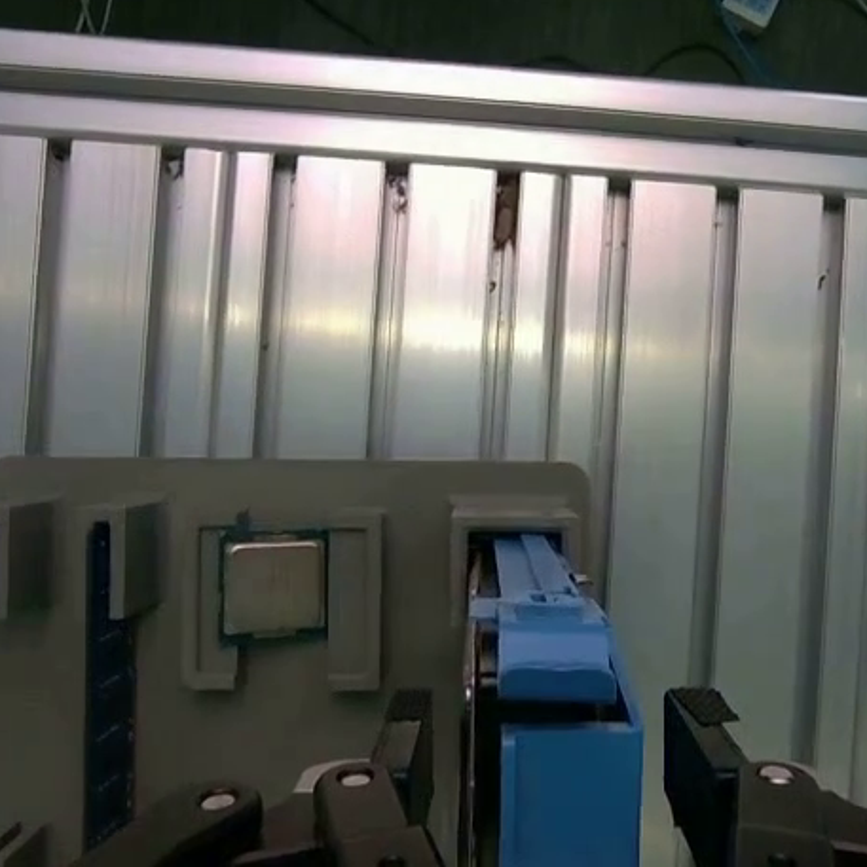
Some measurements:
The small chip at (272, 573) appears at a camera distance of 24.8 cm.
To fit around the small chip at (272, 573), the fingers should spread 3.2 cm.
